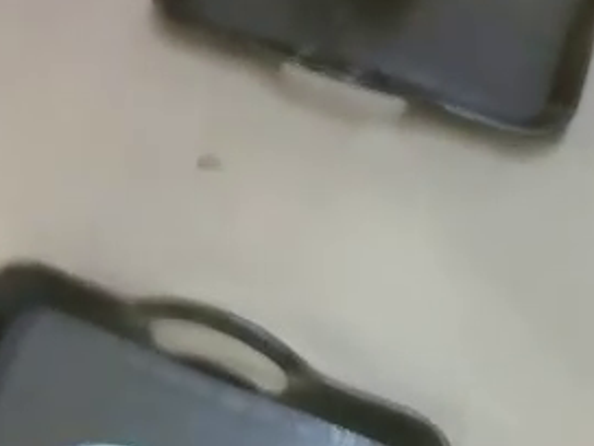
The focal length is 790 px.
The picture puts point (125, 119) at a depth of 49.7 centimetres.
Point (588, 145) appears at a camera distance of 47.9 centimetres.
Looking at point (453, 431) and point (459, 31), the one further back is point (459, 31).
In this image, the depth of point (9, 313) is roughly 45.0 centimetres.
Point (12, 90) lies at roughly 50.8 centimetres from the camera.
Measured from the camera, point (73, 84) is 50.7 centimetres away.
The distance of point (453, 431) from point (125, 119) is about 27.6 centimetres.
